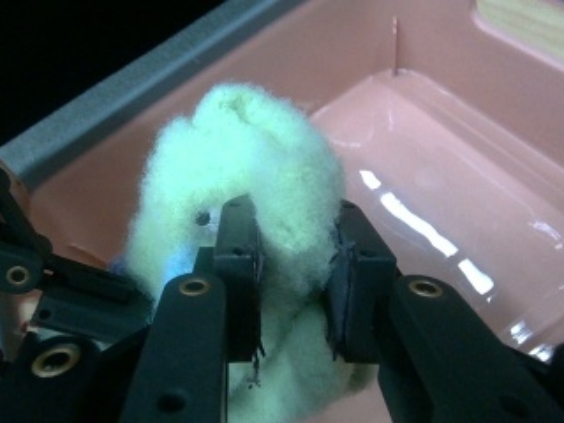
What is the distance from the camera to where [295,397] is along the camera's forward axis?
89 millimetres

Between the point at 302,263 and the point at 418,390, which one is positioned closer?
the point at 418,390

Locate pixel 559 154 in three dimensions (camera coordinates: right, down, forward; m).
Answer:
(0.140, -0.029, 0.205)

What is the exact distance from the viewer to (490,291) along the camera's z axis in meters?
0.191

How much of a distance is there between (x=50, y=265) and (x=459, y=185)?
0.201 metres

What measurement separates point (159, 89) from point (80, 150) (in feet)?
0.168

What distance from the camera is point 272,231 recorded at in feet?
0.287

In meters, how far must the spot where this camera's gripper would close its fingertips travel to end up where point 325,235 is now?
0.026

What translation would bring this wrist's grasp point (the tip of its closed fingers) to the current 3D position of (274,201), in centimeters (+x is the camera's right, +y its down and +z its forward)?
(-0.1, -0.9, -2.5)

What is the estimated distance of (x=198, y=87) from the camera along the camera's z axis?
0.654ft

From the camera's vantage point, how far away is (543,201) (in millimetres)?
204

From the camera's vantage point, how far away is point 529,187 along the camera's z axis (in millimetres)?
209

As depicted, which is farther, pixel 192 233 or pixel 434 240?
pixel 434 240

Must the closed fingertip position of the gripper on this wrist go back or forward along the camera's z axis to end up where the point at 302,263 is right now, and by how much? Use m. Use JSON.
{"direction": "back", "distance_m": 0.024}

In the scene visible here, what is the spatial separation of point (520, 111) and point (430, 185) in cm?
5.7

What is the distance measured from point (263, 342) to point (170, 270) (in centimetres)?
2.8

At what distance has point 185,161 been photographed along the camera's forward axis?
87 millimetres

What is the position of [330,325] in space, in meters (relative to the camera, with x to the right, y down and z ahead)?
(0.011, 0.026, 0.088)

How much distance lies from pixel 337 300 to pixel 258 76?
164 millimetres

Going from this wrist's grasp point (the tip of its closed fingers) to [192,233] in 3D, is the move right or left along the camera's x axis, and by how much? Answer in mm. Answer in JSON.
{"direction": "left", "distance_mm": 20}

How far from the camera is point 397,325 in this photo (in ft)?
0.225

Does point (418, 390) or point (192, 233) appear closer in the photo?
point (418, 390)

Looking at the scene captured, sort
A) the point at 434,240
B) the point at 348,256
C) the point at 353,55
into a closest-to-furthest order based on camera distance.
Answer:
the point at 348,256 → the point at 434,240 → the point at 353,55

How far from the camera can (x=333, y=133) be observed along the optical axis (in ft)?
0.827

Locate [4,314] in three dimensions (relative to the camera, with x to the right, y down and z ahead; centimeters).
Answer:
(-11.7, 4.3, 15.1)

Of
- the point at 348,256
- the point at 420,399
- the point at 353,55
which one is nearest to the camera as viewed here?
the point at 420,399

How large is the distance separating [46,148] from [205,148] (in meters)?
0.139
